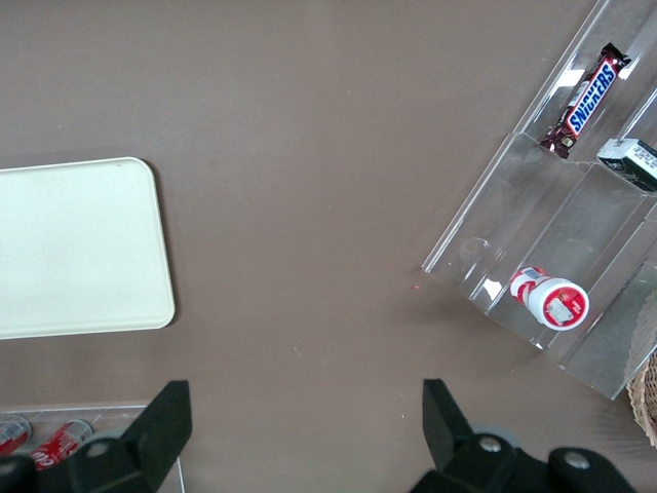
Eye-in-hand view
Query: Find the distance between the flat cream tray and the camera. I need it in mm.
Result: 622 mm.
Query: How far from the camera would you say the point at column 261, row 138 is, in mm?
Result: 577 mm.
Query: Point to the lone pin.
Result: Lone pin not found.
